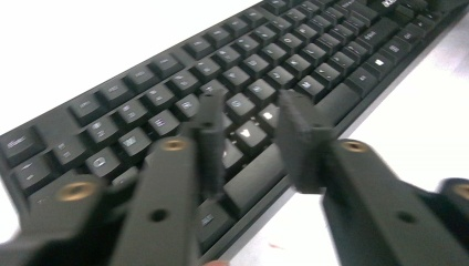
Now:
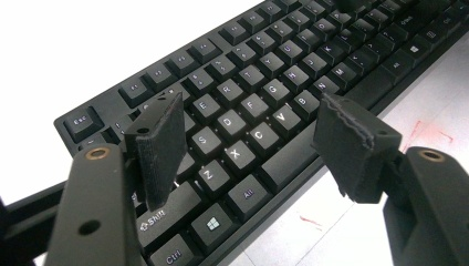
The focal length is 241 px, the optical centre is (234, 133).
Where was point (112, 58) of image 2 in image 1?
[67, 75]
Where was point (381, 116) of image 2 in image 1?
[348, 131]
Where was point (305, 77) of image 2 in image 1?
[271, 90]
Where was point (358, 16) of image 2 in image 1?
[324, 31]
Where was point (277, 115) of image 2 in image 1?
[240, 132]
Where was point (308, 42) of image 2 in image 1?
[273, 56]
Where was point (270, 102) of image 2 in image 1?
[233, 117]
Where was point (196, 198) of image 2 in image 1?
hidden
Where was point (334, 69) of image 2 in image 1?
[301, 82]
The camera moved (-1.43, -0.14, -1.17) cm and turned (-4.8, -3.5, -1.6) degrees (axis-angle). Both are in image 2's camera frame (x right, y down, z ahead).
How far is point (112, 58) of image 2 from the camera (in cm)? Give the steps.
Match in image 1: (67, 75)
Lens distortion: small
With the camera's turn undone = (67, 75) rotated by (4.8, 3.5, 1.6) degrees = (86, 51)
Shift in x = 86 - 112 = -26 px
Pixels from centre = 86 - 234 = -148 px
Depth = (focal length · move right - pixels from centre · move ahead) / shift = (241 · (-1.43) - (-148) · (-1.17)) / (-26) = (-344.63 - 173.16) / (-26) = -517.79 / (-26) = 19.9 cm
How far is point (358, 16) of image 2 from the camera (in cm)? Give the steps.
Match in image 1: (324, 31)
Lens distortion: small
With the camera's turn undone = (324, 31) rotated by (4.8, 3.5, 1.6) degrees = (349, 6)
Shift in y = 6 - 16 = -10 px
Pixels from centre = 6 - 133 = -127 px
Depth = (focal length · move down - pixels from centre · move ahead) / shift = (241 · (-0.14) - (-127) · (-1.17)) / (-10) = (-33.74 - 148.59) / (-10) = -182.33 / (-10) = 18.2 cm
